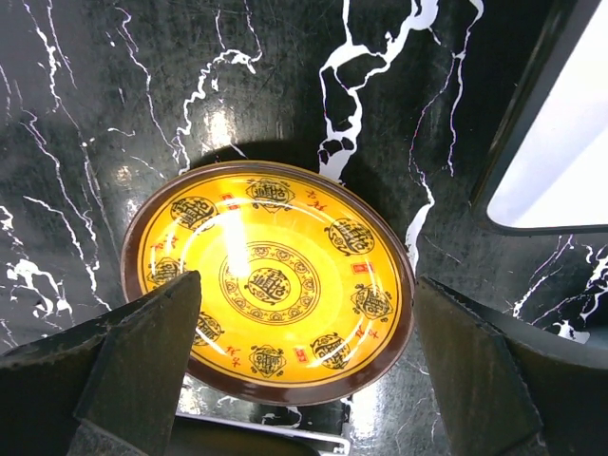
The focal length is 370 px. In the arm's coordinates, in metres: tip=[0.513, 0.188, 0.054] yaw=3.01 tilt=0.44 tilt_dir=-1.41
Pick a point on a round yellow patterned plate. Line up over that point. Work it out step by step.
Round yellow patterned plate: pixel (305, 318)
Spot straight below the gripper: (312, 246)
Offset right in the image ≈ -0.004 m
Offset up in the image ≈ -0.046 m
Image right, in the arm's axes = (cos(yaw), sin(yaw)) = (cos(3.01), sin(3.01)) = (-0.991, 0.131)
Image up, in the arm's axes = (-sin(yaw), cos(yaw)) = (-0.131, -0.991)
Move = offset right · image right + offset up · image up = -0.004 · (-0.991, 0.131) + (-0.046) · (-0.131, -0.991) = (0.010, 0.045) m
Goal = tip + move = (0.513, 0.188) + (0.010, 0.045) = (0.523, 0.233) m
Distance to move = √(0.010² + 0.045²) = 0.046 m
Lined up to begin with (within 0.02 m)? 0.046 ≥ 0.02, so no
